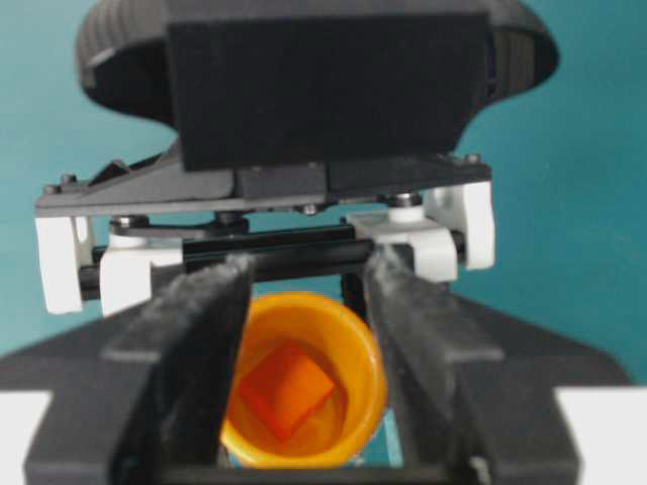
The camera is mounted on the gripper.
Can you tell how far point <602, 212> is from the camera, in m?
Answer: 0.402
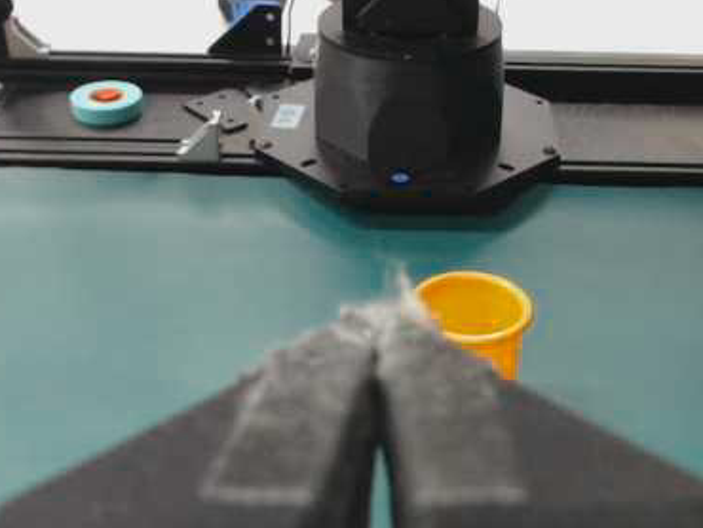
Can you tell how far point <481, 247> is from the camera, in m?
Answer: 0.752
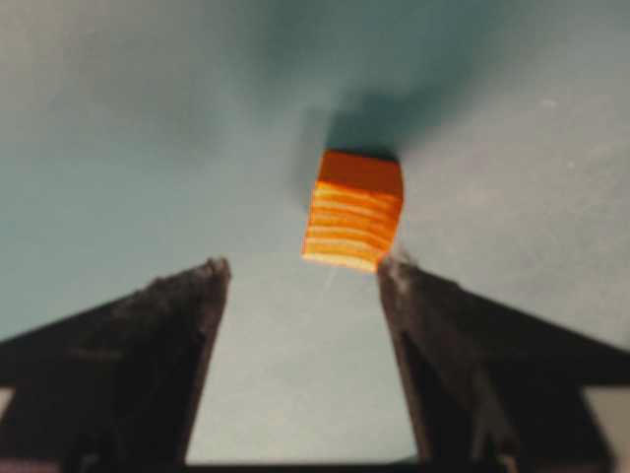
Can you tell how far point <542, 75> is from the camera, in m?
Answer: 0.171
